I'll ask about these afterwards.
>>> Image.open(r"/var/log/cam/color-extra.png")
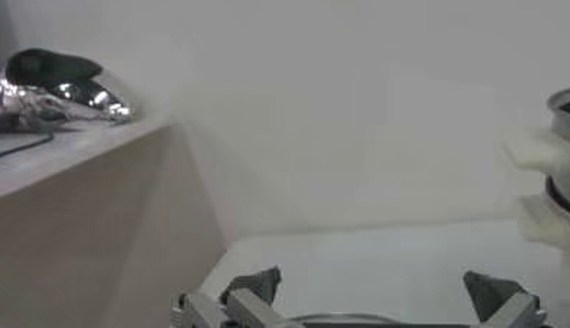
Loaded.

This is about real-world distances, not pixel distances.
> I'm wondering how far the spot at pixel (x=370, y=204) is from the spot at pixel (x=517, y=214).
Roughly 35.5 centimetres.
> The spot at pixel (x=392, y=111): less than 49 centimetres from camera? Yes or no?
no
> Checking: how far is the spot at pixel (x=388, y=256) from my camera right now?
The depth is 62.8 centimetres.
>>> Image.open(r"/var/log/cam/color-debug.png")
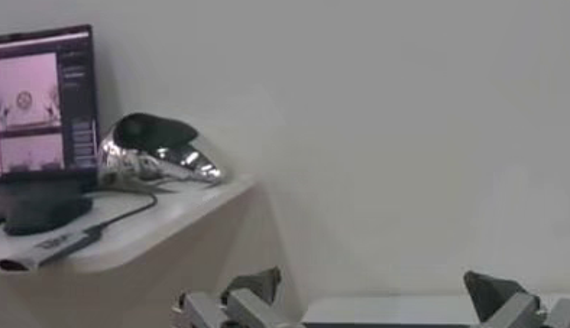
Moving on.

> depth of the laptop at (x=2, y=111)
It's roughly 87.5 centimetres from the lens.
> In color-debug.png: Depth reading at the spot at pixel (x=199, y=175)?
Roughly 72.7 centimetres from the viewpoint.
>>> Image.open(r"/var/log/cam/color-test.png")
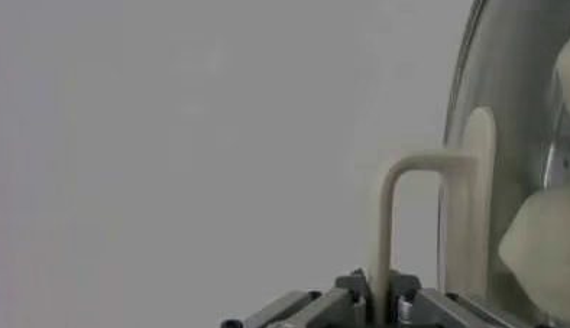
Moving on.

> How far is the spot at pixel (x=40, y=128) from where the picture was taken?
About 55.2 centimetres.
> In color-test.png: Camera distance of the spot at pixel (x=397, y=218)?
Maybe 52.1 centimetres.
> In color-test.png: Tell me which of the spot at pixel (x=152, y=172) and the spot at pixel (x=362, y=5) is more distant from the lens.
The spot at pixel (x=152, y=172) is farther.
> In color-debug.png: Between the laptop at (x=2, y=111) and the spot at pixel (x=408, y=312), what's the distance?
74.5 centimetres
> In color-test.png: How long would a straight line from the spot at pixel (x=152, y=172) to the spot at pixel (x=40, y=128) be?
roughly 12.4 centimetres
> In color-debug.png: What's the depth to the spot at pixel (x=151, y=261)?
87.6 centimetres, roughly.
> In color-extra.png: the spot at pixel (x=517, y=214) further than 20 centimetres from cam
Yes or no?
yes
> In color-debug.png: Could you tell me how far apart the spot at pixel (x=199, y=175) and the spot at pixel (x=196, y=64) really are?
Just about 18.6 centimetres.
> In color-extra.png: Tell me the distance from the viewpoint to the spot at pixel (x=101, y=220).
I'd say 85.0 centimetres.
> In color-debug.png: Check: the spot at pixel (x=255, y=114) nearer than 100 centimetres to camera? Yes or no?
yes
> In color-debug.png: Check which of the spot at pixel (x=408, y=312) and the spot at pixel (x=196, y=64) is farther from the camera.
The spot at pixel (x=196, y=64) is further away.
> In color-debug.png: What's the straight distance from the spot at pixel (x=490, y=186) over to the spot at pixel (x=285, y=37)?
Best guess: 38.0 centimetres.
